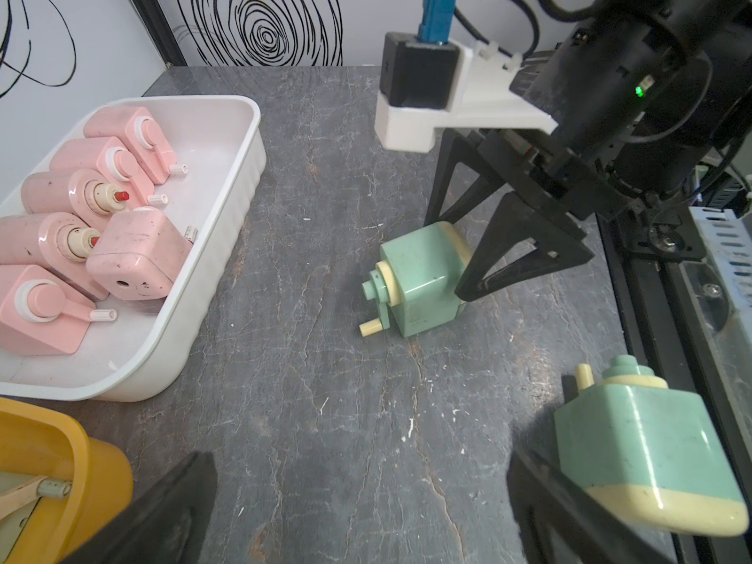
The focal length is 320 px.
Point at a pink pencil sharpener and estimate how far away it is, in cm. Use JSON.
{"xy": [12, 306], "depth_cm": 25.8}
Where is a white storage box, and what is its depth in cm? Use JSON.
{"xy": [113, 377], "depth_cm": 22.0}
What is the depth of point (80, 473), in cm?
19.0
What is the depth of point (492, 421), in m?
0.251
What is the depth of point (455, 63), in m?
0.147
